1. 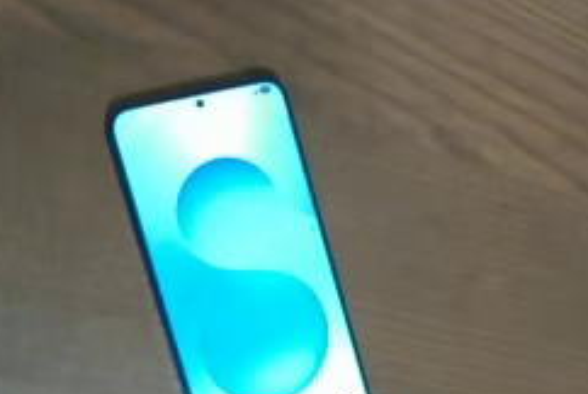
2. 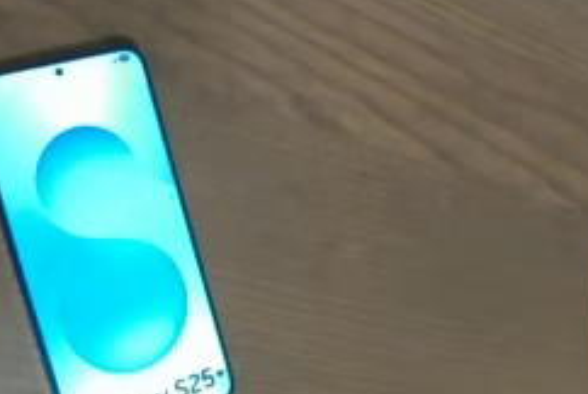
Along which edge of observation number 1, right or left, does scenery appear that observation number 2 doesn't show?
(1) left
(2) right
1

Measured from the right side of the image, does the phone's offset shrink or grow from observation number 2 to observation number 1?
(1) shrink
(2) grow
1

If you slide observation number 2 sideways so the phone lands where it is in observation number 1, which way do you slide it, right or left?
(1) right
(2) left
1

